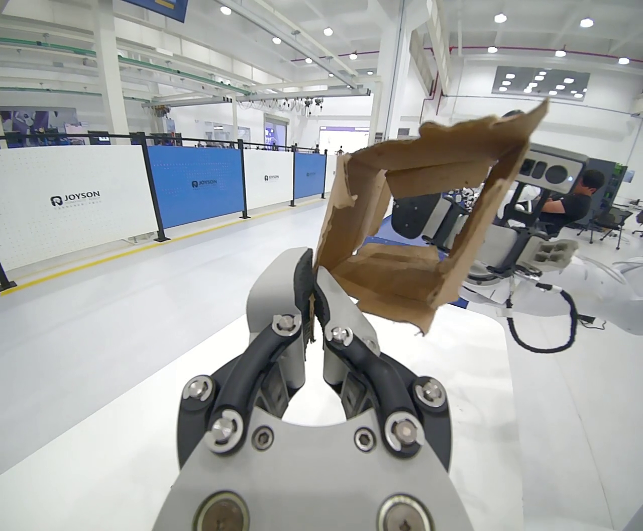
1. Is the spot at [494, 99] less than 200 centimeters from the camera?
No
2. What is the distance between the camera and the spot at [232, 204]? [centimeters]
357.3 centimeters
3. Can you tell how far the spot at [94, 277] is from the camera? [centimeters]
202.2 centimeters
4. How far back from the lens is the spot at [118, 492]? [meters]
0.265 meters
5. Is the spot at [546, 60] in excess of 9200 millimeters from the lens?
No
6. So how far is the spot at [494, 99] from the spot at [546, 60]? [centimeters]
129.6 centimeters
